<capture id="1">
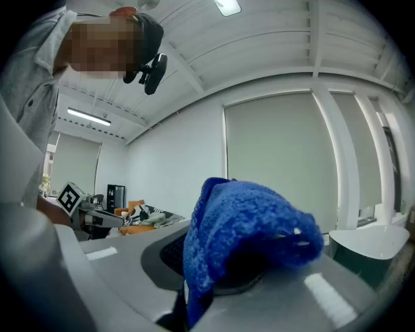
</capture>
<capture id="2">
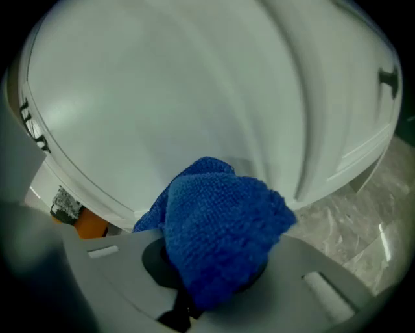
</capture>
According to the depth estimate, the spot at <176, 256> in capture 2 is 0.05 m from the camera.
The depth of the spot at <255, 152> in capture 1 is 1.28 m.
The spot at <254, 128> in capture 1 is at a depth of 1.34 m.
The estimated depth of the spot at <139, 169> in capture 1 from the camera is 2.50 m.
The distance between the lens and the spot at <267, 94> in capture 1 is 1.30 m.
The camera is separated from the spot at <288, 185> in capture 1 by 1.01 m.
